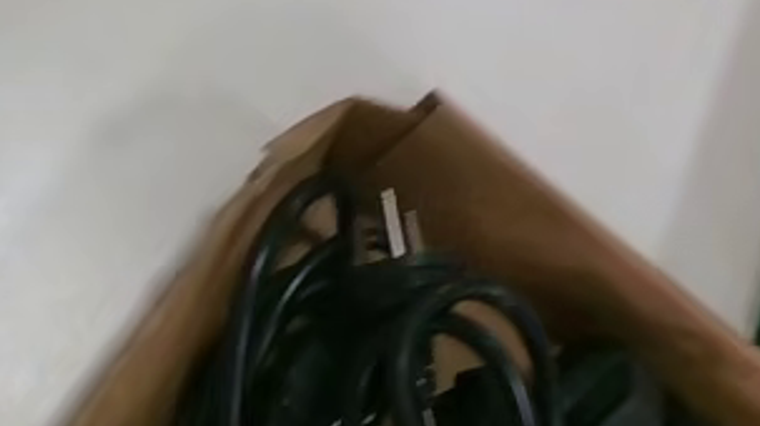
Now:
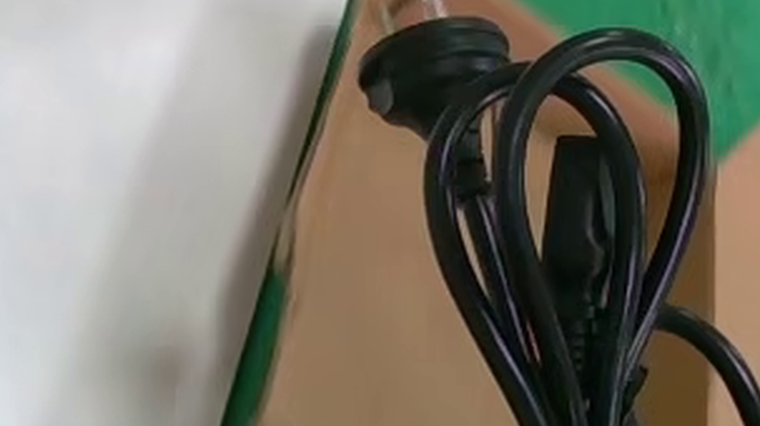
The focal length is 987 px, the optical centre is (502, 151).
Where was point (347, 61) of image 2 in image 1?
out of view
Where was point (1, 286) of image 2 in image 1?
[640, 128]
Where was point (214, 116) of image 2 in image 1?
out of view
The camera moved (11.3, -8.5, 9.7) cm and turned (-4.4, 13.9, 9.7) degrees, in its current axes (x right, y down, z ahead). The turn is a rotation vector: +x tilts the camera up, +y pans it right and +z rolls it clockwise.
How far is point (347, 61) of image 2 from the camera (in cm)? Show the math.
Match in image 1: out of view, so can't triangulate
Estimated depth ≈ 39.2 cm
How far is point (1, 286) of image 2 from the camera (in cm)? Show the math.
Match in image 1: (640, 128)
Lens distortion: small
Without the rotation = (640, 128) rotated by (4.4, -13.9, -9.7) degrees = (388, 49)
Shift in x = 388 - 1 = 387 px
Pixels from centre = 388 - 502 = -114 px
Depth = (focal length * move right - pixels from centre * move ahead) / shift = (987 * 11.3 - (-114) * 9.7) / 387 = (11153.1 - (-1105.8)) / 387 = 12258.9 / 387 = 31.7 cm
